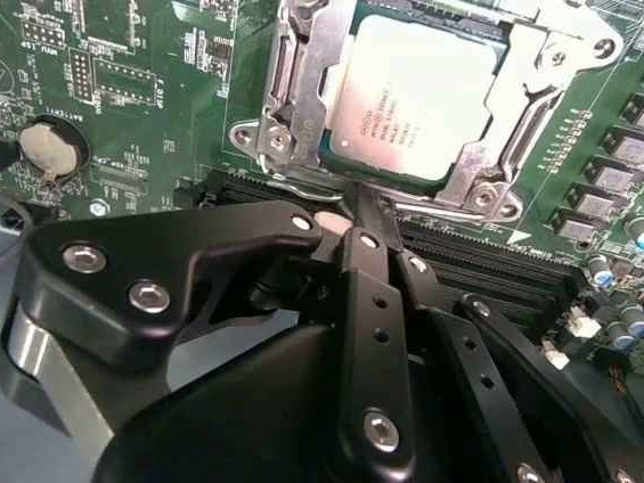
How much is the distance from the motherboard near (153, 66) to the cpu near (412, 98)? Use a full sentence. The distance of the motherboard near (153, 66) from the cpu near (412, 98) is about 82 mm.
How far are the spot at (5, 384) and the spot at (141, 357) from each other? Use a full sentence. The direct distance between the spot at (5, 384) and the spot at (141, 357) works out to 30 mm.
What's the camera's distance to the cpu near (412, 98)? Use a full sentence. The distance between the lens and the cpu near (412, 98) is 130 mm.
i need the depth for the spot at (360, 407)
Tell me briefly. The depth of the spot at (360, 407) is 65 mm.
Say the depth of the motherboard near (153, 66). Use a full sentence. Looking through the camera, the motherboard near (153, 66) is about 142 mm away.
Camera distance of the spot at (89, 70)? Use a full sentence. The camera is separated from the spot at (89, 70) by 146 mm.
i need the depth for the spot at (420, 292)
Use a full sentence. Along the camera's viewing axis, the spot at (420, 292) is 111 mm out.
